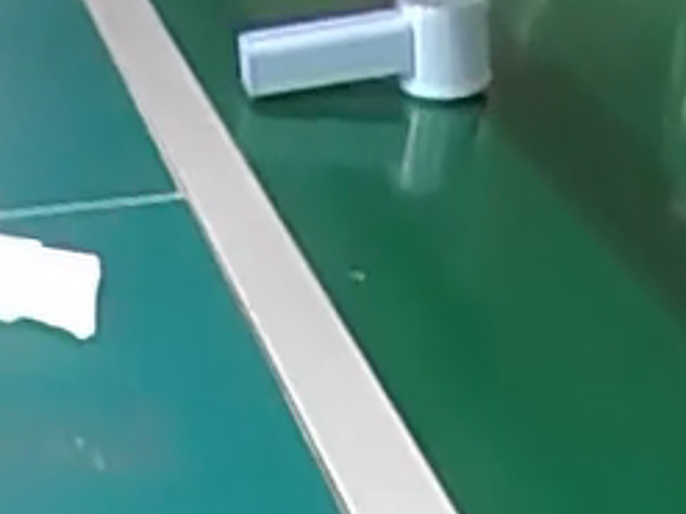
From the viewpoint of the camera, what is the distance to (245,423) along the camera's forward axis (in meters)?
0.619

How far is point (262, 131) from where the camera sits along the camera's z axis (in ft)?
3.370

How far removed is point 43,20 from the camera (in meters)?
1.101

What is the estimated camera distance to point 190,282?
0.731 meters

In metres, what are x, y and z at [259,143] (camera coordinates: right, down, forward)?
(-0.054, -0.074, 1.041)

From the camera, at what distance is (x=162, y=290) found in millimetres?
727

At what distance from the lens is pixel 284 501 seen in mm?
583

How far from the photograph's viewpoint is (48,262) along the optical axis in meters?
0.759

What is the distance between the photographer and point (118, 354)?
682 mm

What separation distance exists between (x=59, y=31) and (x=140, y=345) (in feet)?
1.499

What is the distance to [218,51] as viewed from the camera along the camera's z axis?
1.001 meters

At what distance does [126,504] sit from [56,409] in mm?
60

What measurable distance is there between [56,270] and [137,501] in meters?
0.178

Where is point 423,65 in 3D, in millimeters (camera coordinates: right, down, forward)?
(49, -117, 986)

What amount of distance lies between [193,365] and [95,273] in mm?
121

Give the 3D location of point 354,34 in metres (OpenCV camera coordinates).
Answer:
(0.006, -0.134, 0.972)

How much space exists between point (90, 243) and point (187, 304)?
0.094 m
